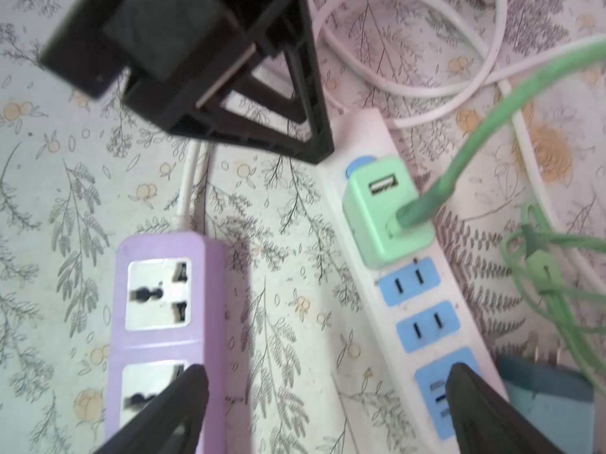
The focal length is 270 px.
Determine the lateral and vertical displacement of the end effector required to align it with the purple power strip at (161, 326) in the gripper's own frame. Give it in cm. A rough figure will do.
9 cm to the left and 2 cm down
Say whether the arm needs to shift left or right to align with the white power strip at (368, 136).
Right
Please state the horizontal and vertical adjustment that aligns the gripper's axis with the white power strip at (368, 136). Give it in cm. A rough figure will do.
2 cm to the right and 6 cm up
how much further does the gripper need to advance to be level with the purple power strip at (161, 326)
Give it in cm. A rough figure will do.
About 4 cm
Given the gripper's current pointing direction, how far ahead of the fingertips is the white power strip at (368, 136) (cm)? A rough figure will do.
About 12 cm
